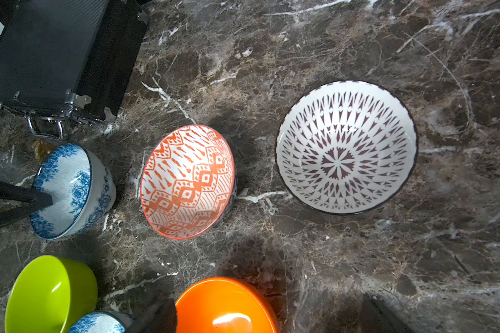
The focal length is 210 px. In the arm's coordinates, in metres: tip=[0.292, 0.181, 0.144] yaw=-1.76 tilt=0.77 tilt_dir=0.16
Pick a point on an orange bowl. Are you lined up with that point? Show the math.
Orange bowl: at (228, 325)
Spot straight below the gripper: (306, 272)
Offset right in the picture ~ -0.081 m
Offset up in the picture ~ -0.051 m
Picture right, in the arm's axes = (cos(yaw), sin(yaw)) = (cos(-1.76), sin(-1.76)) = (-0.188, -0.982)
Picture up, in the arm's axes = (-sin(yaw), cos(yaw)) = (0.982, -0.188)
Move = offset right * picture right + offset up * picture up = -0.081 * (-0.188, -0.982) + (-0.051) * (0.982, -0.188) = (-0.035, 0.089) m
Target = tip + move = (0.292, 0.181) + (-0.035, 0.089) = (0.257, 0.270) m
Length of the move = sqrt((-0.035)**2 + 0.089**2) = 0.096 m
Lined up (within 0.02 m)? 0.096 >= 0.02, so no
